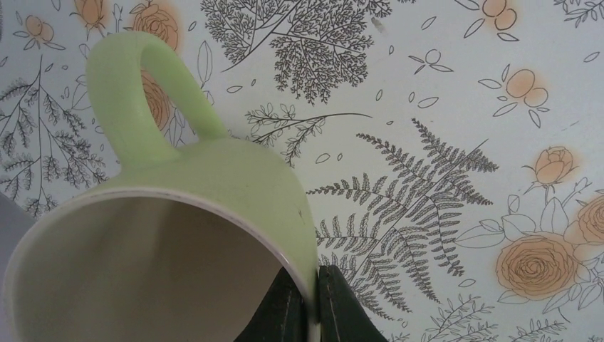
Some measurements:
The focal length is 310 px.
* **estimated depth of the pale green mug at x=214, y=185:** 76 millimetres
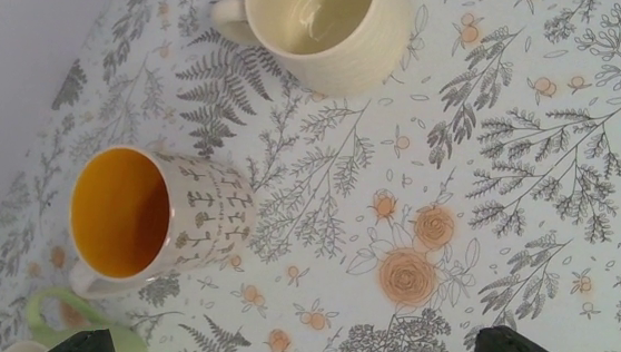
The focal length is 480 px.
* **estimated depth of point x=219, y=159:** 413 millimetres
